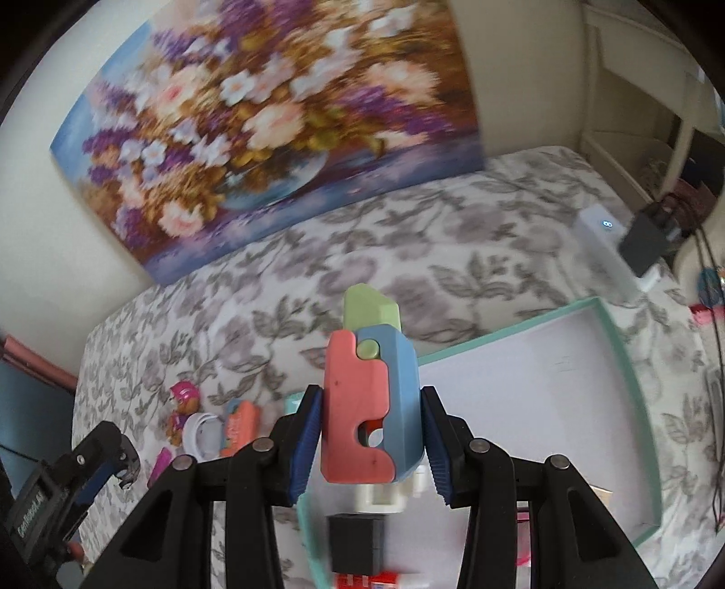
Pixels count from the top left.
Which is at a greater distance from the camera, the orange-and-blue toy at x=240, y=424 or the small black box at x=356, y=544?
=> orange-and-blue toy
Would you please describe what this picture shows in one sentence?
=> A black gripper holds a red, blue and green object above a white tray with a green rim, on a floral-patterned cloth with a colourful painting of flowers behind it.
How far into the scene is the large floral painting at x=272, y=127, counting from the camera in m? Leave out the unit.
=> 0.261
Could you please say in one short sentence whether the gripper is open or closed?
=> The gripper is closed around an object.
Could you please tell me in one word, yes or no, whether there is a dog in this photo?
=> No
What's the depth to the spot at pixel x=365, y=543 in m? Leave out the unit.
=> 0.157
